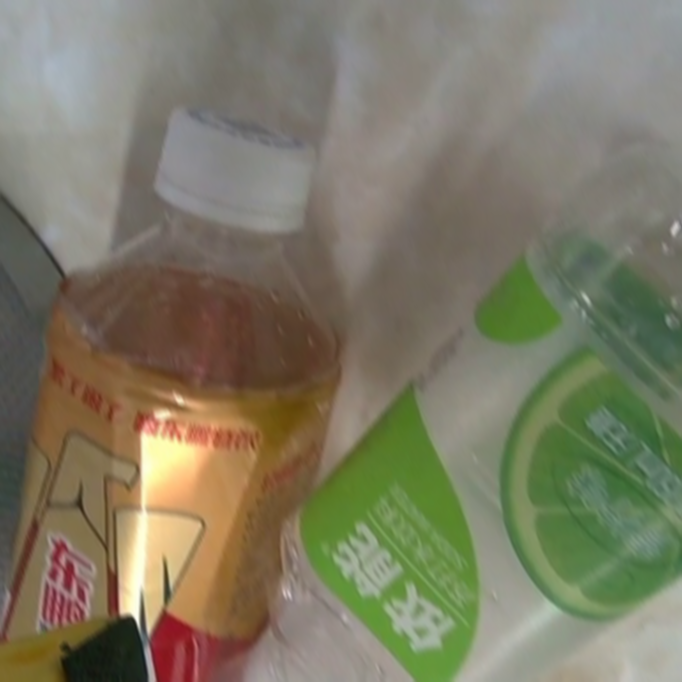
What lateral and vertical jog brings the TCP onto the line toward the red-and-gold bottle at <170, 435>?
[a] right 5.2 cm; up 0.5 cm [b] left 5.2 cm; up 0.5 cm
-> b
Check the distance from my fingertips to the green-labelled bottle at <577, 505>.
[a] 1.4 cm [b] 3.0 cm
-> b
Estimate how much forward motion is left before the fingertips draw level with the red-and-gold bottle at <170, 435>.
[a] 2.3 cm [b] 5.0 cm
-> b
